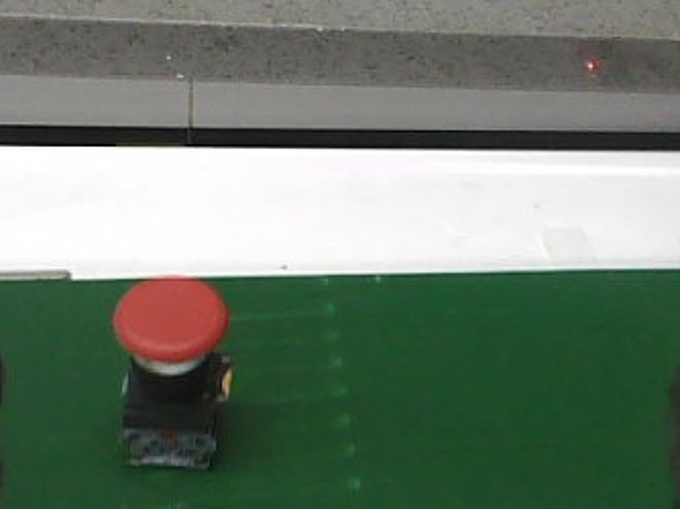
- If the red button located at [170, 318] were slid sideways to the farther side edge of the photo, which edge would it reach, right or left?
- Right.
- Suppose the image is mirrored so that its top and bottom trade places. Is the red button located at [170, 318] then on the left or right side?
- Left.
